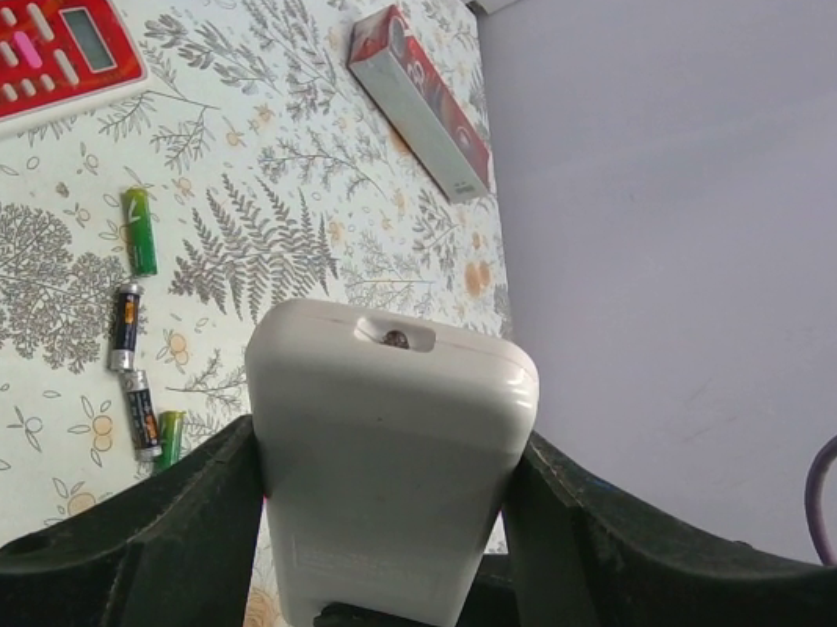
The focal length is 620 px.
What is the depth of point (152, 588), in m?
0.074
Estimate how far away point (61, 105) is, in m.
0.264
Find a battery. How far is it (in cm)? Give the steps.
Position in the image: (135, 380)
Edge pixels: (133, 370), (150, 459)
Apparent span = sqrt((150 - 133)^2 + (459 - 370)^2) = 91 px
Physical span: about 4.4 cm
Distance from the camera = focal length * physical span / apparent span = 620 * 4.4 / 91 = 30.0 cm
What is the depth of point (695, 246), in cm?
70.7
